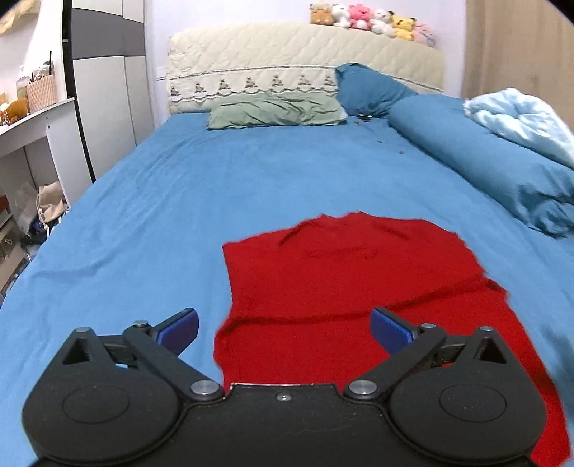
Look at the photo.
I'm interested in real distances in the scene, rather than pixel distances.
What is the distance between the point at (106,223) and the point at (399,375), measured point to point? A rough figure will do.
Around 589 mm, point to point.
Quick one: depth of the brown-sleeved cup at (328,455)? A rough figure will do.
I don't see the brown-sleeved cup anywhere in the frame.
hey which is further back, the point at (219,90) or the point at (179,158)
The more distant is the point at (219,90).
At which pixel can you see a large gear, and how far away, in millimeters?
No large gear in view, so I can't say.
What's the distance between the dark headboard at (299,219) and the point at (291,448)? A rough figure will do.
I don't see any dark headboard in this image.
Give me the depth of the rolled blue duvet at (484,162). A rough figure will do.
It's 555 mm away.
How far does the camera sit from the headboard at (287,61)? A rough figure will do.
Maybe 1252 mm.
